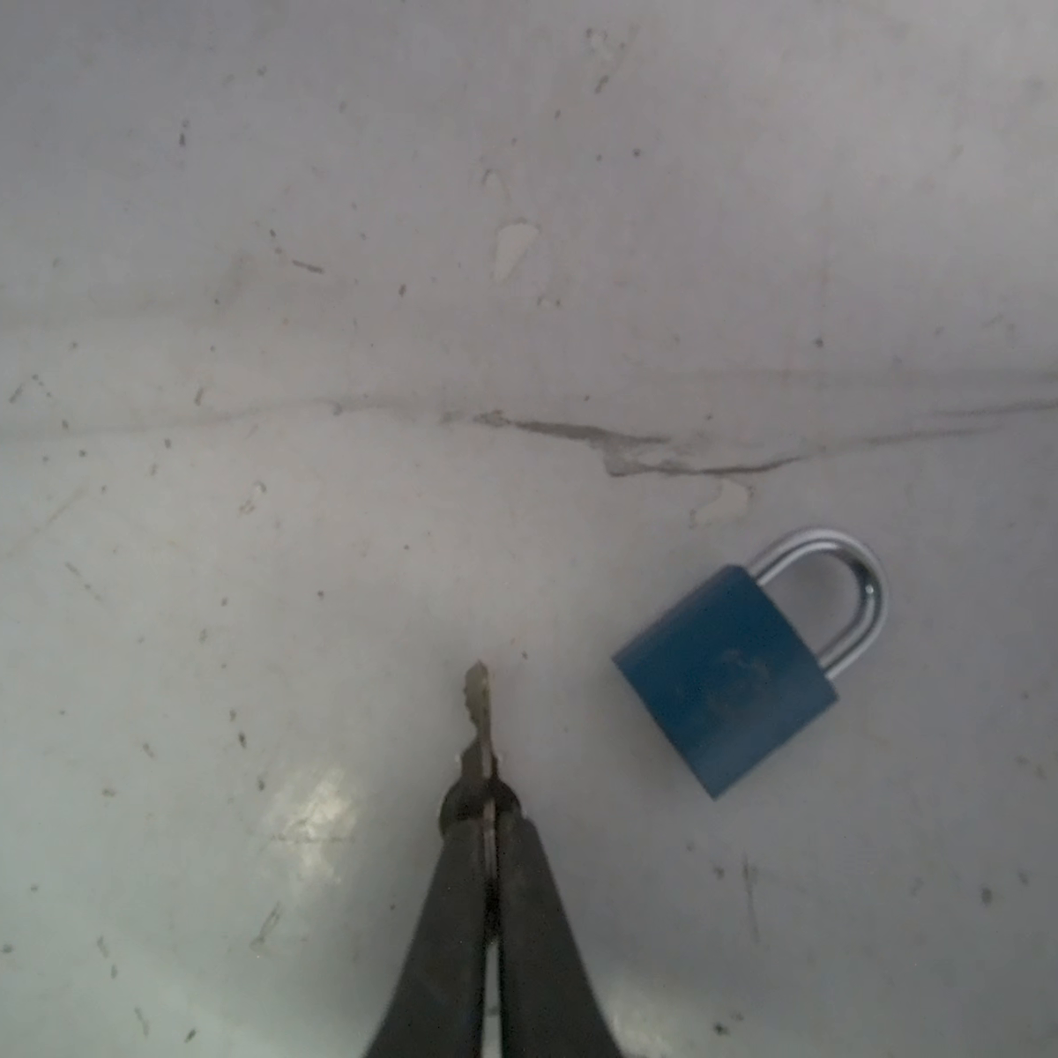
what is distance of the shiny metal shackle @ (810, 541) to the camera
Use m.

0.100

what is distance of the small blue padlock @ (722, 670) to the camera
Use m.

0.090

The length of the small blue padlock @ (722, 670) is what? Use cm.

4.5

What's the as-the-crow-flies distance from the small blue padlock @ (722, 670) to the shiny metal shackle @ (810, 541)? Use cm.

2.8

